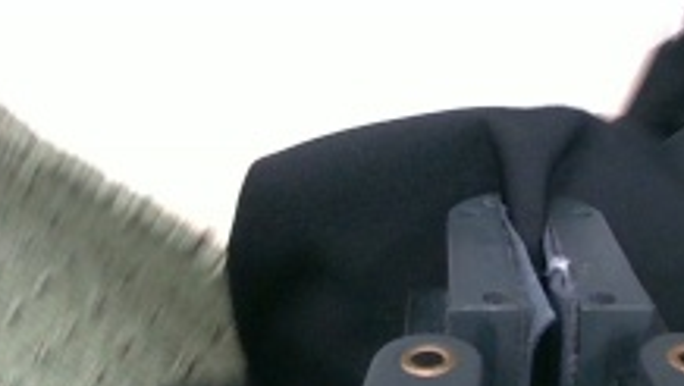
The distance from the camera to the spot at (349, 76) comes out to 33.7cm.
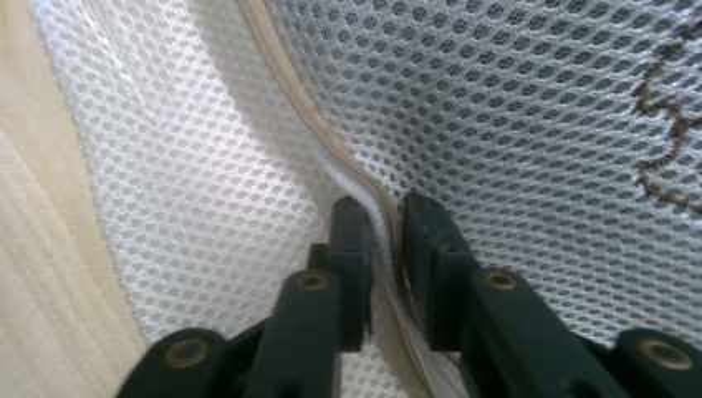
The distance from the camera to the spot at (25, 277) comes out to 10.9cm.
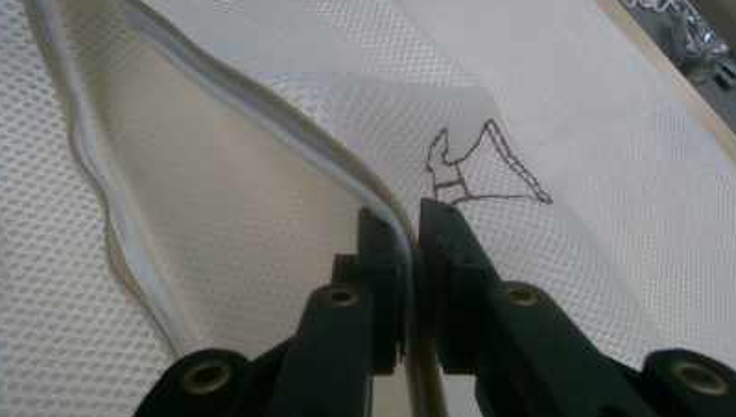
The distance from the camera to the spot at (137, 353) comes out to 15.1cm.
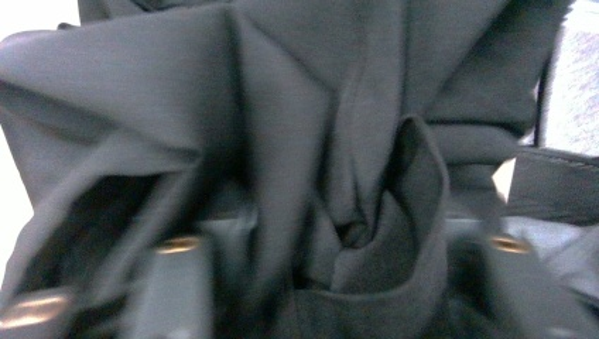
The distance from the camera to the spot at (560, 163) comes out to 29.1cm.
